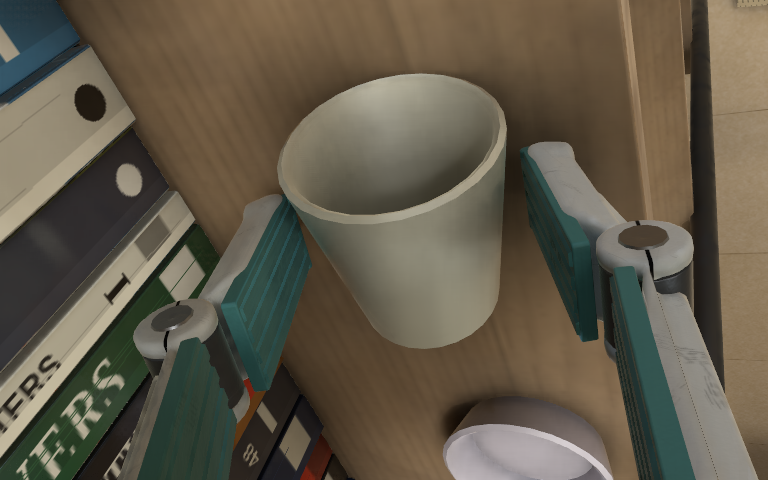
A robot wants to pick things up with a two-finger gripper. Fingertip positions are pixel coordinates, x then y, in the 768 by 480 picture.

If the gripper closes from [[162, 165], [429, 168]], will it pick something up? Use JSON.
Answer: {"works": false, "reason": "finger_hits_object"}

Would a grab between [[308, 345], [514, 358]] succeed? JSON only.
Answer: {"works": false, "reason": "misses"}

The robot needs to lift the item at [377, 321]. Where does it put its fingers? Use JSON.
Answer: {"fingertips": [[281, 217], [567, 237]]}

